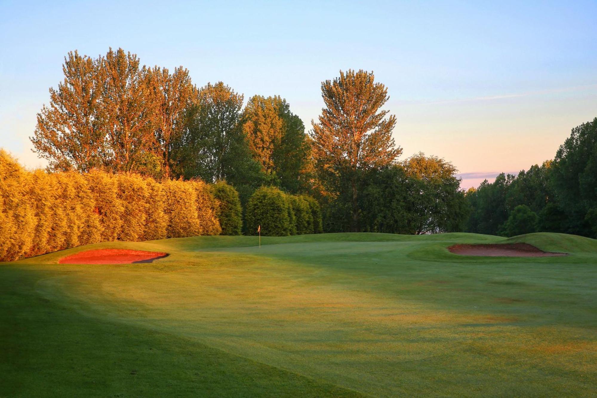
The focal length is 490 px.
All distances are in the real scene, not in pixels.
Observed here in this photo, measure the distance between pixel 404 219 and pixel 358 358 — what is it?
46.2 m

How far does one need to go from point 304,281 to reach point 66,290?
5.68 m

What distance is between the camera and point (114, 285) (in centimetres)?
1141

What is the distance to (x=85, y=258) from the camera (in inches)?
725

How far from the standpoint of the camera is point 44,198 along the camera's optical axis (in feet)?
64.4

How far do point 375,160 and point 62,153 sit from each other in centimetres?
3132

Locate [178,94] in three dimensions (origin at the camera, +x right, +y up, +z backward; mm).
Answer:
(-11592, 10109, -47500)

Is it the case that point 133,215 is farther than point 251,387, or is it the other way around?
point 133,215

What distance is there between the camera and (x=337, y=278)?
13.4 metres

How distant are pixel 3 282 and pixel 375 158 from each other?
4711cm

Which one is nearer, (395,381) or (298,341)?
(395,381)

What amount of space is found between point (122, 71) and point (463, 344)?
4074 centimetres

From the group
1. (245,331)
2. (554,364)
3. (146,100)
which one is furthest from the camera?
(146,100)

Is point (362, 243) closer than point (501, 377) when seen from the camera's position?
No

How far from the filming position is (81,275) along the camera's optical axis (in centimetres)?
1249

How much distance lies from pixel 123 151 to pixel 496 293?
37.3 m

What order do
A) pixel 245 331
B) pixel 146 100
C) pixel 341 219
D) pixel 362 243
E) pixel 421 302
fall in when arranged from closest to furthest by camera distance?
pixel 245 331 → pixel 421 302 → pixel 362 243 → pixel 146 100 → pixel 341 219

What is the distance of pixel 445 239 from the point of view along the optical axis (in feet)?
91.7

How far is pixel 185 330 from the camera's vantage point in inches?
272

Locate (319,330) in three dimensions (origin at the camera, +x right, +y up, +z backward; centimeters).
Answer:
(31, -196, -736)

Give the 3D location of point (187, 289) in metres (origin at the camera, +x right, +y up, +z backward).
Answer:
(-2.57, -2.10, -11.38)

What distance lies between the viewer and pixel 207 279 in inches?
516

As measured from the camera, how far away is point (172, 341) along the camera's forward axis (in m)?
5.88
